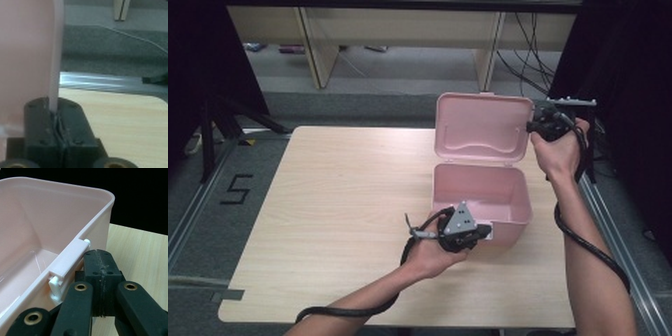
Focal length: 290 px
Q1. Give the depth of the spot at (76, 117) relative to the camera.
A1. about 9.4 cm

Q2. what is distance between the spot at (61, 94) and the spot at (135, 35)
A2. about 115.4 cm

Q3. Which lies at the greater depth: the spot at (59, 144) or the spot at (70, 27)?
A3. the spot at (70, 27)

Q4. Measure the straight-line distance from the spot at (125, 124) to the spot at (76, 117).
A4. about 28.9 cm

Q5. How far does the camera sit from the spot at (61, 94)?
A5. about 40.3 cm

